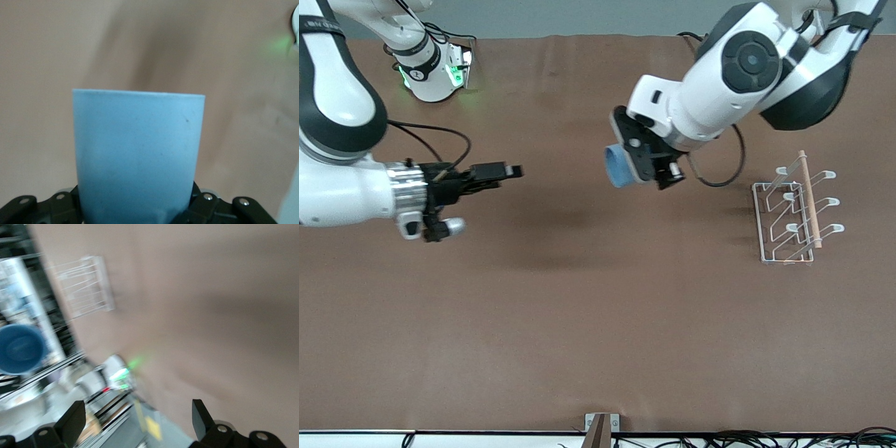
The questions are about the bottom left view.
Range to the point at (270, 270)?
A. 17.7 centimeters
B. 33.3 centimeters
B
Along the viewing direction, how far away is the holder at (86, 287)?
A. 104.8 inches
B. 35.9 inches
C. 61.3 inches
B
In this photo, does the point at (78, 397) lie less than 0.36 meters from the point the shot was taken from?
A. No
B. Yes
A
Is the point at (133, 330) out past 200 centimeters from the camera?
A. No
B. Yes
A
